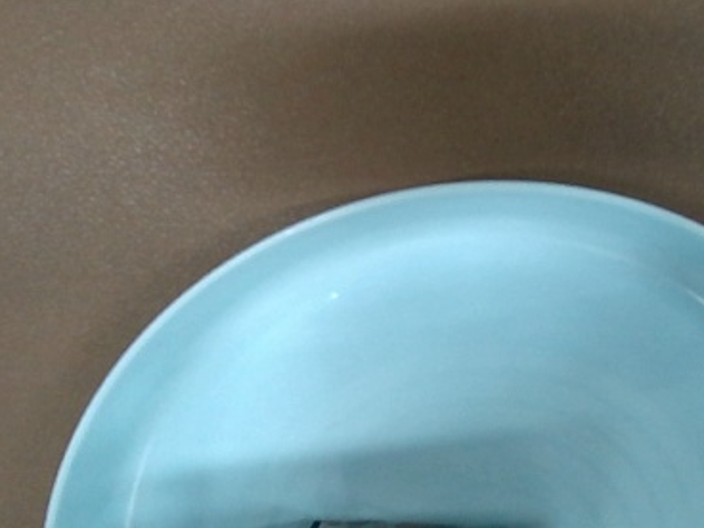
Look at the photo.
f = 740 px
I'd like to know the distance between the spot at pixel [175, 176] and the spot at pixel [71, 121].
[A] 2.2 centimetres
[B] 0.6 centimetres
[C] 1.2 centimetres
A

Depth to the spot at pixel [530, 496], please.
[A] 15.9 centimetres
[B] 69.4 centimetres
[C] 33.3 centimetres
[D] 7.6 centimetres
A

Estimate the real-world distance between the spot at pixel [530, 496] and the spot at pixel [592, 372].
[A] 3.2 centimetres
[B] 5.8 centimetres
A

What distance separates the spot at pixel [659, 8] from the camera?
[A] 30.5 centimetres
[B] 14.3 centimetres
B

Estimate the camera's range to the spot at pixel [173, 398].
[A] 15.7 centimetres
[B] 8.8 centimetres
A

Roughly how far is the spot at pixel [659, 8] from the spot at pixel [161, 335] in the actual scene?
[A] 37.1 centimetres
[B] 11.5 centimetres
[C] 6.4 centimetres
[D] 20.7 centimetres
B

